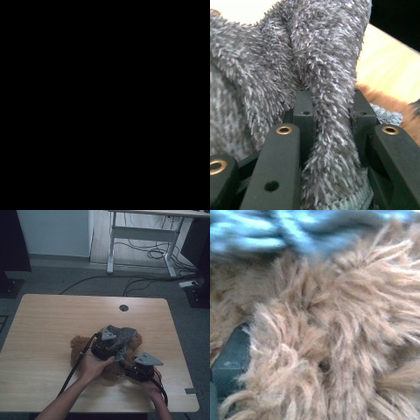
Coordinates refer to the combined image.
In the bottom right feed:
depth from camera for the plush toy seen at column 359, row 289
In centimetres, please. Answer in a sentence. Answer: The camera sees the plush toy seen at column 359, row 289 at a depth of 7.7 centimetres.
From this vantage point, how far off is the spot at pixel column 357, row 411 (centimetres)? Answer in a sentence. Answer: The range from the camera to the spot at pixel column 357, row 411 is 6.7 centimetres.
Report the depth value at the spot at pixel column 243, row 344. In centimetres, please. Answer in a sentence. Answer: Seen from the camera, the spot at pixel column 243, row 344 lies at a depth of 7.8 centimetres.
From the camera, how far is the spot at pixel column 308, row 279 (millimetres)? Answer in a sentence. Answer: From where the picture was taken, the spot at pixel column 308, row 279 is about 78 millimetres away.
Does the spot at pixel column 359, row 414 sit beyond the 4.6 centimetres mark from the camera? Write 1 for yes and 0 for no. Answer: 1
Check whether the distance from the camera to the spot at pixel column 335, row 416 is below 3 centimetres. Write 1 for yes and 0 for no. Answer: 0
